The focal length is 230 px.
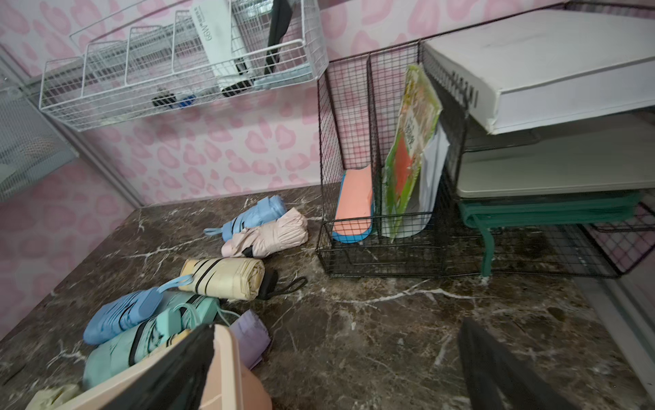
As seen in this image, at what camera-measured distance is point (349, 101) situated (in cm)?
51.6

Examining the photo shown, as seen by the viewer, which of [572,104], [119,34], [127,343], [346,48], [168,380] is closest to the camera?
[168,380]

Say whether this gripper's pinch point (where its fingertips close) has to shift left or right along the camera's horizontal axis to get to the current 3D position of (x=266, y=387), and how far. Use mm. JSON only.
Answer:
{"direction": "left", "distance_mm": 84}

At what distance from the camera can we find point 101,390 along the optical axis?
0.719 feet

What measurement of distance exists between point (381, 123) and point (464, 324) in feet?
1.646

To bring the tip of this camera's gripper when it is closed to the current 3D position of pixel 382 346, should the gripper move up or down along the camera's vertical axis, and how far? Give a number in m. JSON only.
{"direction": "down", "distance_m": 0.128}

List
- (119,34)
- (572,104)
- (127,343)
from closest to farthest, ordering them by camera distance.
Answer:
1. (572,104)
2. (127,343)
3. (119,34)

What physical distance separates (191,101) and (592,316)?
0.668 m

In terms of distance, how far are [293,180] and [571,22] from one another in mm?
583

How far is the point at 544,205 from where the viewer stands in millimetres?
269

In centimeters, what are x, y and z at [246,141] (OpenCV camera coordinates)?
(-21.6, -16.4, 62.9)

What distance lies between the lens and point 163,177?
75.9cm

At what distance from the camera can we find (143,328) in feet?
1.194

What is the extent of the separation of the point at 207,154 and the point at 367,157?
465mm

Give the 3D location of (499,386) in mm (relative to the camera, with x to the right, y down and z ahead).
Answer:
(51, 50, 67)

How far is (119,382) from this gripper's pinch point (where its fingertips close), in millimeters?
272

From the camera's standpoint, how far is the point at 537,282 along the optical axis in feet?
1.044

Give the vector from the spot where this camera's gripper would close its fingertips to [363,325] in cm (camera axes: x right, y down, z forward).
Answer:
(5.1, 11.4, 24.4)

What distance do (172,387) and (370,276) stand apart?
0.348 metres

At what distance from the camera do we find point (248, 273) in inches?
14.71

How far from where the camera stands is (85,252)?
0.705m

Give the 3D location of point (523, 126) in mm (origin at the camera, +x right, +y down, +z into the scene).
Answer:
(191, -71, 220)

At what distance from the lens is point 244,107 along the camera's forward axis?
573mm

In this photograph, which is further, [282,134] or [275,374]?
[282,134]

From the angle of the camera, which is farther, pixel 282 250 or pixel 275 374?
pixel 282 250

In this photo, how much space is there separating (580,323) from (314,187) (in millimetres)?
515

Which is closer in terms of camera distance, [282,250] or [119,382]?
[119,382]
